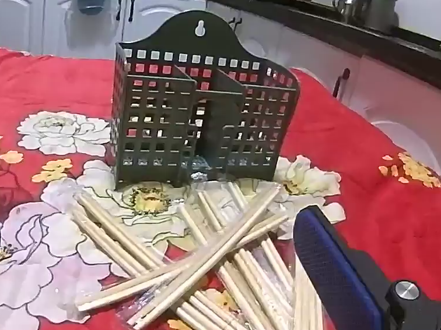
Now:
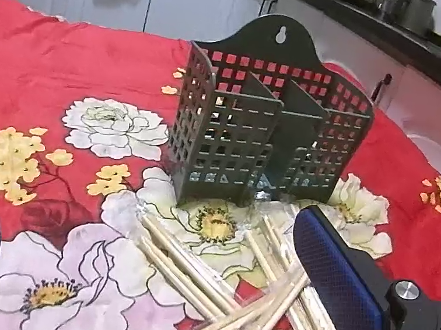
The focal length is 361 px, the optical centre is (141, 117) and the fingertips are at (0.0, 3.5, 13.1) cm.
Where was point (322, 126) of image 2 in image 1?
[245, 102]
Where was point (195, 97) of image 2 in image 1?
[119, 89]
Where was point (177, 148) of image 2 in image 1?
[114, 140]
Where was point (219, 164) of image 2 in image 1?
[148, 147]
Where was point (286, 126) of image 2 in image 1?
[214, 109]
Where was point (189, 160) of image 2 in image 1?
[119, 145]
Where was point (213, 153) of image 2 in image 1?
[140, 136]
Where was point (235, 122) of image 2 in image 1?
[155, 104]
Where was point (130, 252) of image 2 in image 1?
[64, 224]
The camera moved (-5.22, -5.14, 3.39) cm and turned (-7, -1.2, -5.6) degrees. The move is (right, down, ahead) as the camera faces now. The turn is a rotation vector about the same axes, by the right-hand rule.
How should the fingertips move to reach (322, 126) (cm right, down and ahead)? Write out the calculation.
Match in image 1: (245, 102)
Lens distortion: too large to triangulate
Depth ~ 28.2 cm
Right of the camera ~ 15.6 cm
Down from the camera ~ 0.8 cm
Offset = (right, down, depth) - fingertips = (15.6, 0.8, 28.2) - (0.0, 3.5, 13.1) = (15.6, -2.7, 15.1) cm
Between the fingers? no
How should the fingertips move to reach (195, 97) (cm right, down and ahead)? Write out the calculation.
Match in image 1: (119, 89)
Lens distortion: small
Without the rotation = (119, 89) rotated by (7, 1.2, 5.6) degrees = (131, 42)
Shift in x = 131 - 195 = -64 px
Pixels from centre = 131 - 141 = -10 px
Depth = (focal length * move right - pixels from centre * move ahead) / shift = (361 * (-5.22) - (-10) * 3.39) / (-64) = (-1884.42 - (-33.9)) / (-64) = -1850.52 / (-64) = 28.9 cm
Right of the camera = (x - centre x) * depth / focal length = (195 - 141) * 28.9 / 361 = 4.3 cm
Down from the camera = (y - centre y) * depth / focal length = (97 - 117) * 28.9 / 361 = -1.6 cm
Offset = (right, down, depth) - fingertips = (4.3, -1.6, 28.9) - (0.0, 3.5, 13.1) = (4.3, -5.1, 15.8) cm
Between the fingers? no
